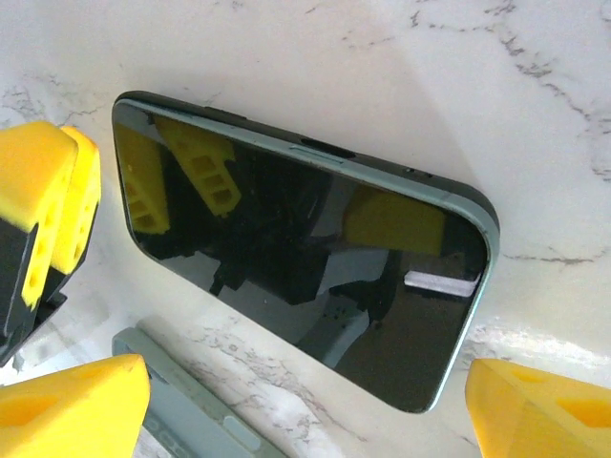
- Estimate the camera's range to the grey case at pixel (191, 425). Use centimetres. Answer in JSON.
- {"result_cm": 22.2}
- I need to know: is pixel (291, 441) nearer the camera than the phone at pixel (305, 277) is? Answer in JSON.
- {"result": false}
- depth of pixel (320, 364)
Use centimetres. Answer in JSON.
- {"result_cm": 15.3}
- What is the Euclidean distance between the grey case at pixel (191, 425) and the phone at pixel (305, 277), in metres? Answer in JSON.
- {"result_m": 0.156}
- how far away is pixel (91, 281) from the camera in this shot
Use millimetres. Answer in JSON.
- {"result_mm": 241}
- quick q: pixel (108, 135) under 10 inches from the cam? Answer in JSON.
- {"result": true}
